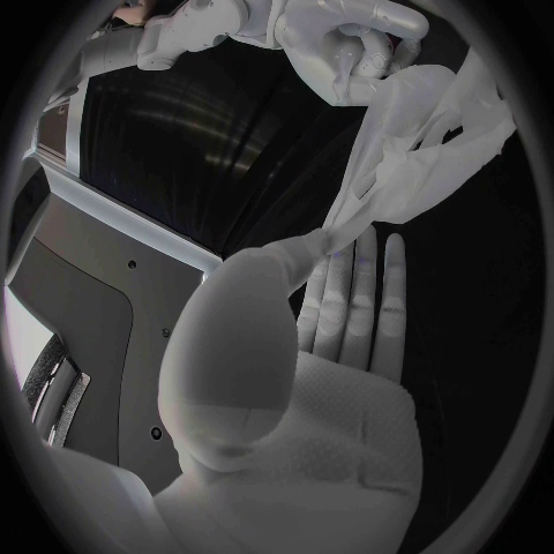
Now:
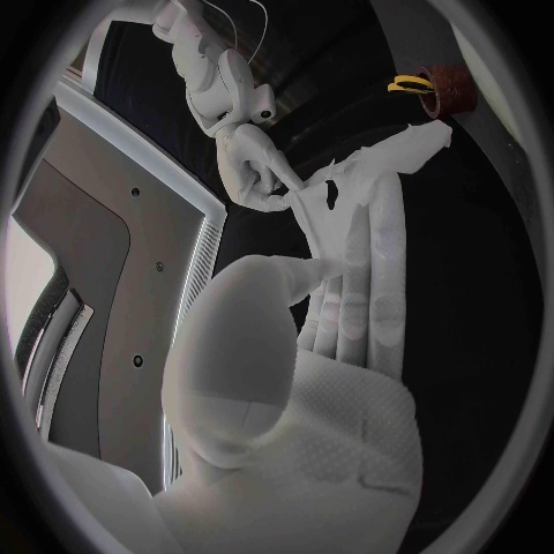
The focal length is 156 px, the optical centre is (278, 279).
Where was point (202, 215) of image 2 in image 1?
[201, 273]
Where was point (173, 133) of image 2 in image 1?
[160, 200]
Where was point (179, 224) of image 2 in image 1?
[179, 287]
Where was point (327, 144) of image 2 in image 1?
[304, 165]
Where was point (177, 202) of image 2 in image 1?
[174, 266]
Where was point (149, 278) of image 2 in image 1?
[157, 347]
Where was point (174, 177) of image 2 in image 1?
[168, 242]
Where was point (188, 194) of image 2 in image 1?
[184, 256]
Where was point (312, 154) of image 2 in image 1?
[292, 179]
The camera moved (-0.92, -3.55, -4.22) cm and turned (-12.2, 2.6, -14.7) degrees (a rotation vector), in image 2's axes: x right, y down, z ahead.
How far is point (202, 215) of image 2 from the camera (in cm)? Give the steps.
Same point in image 1: (201, 273)
Lens distortion: too large to triangulate
Depth by eye ≈ 131.9 cm
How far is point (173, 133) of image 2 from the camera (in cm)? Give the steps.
Same point in image 1: (160, 200)
Lens distortion: too large to triangulate
Depth by eye ≈ 88.9 cm
